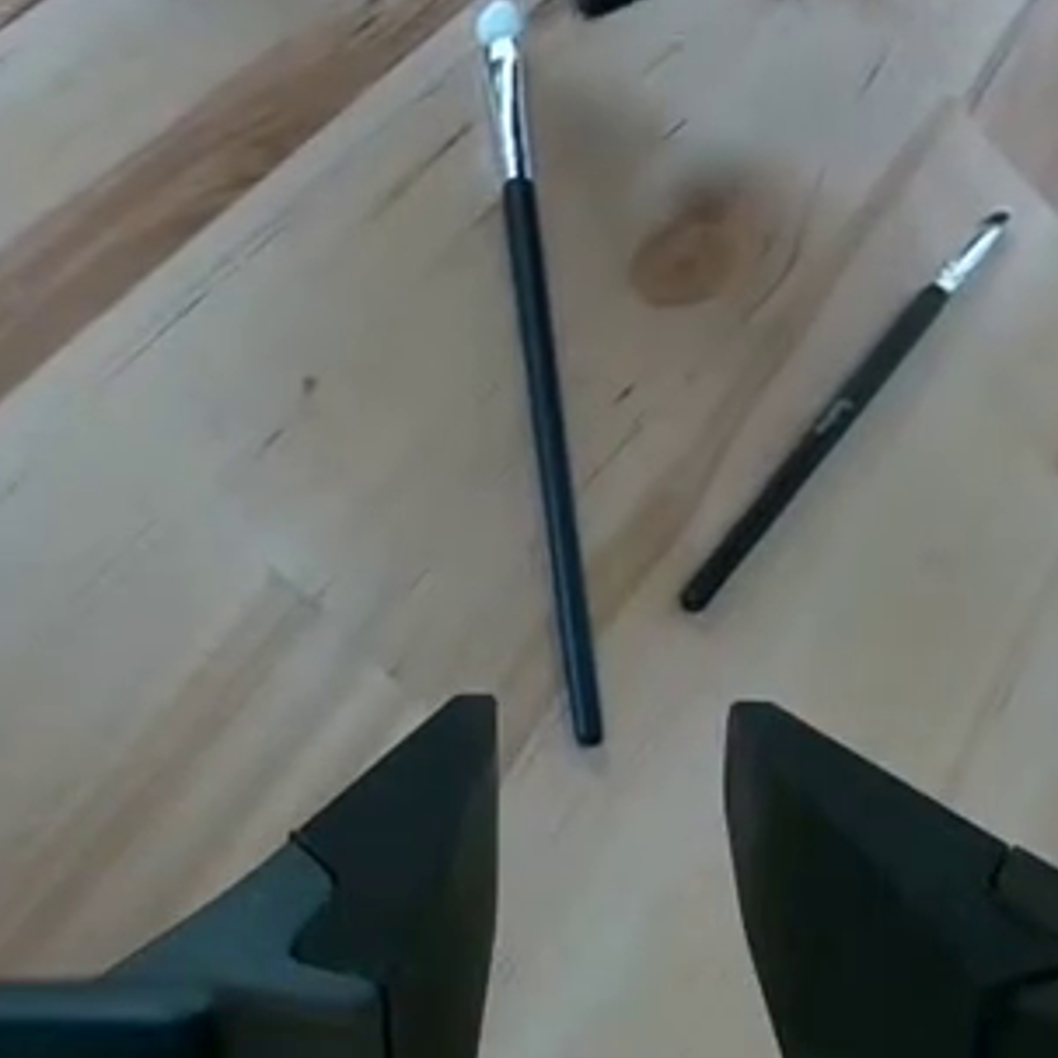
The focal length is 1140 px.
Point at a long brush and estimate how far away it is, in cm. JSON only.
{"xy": [539, 378], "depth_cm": 20.8}
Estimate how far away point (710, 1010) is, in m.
0.198
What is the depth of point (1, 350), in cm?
17.1
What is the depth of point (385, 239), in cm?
20.2
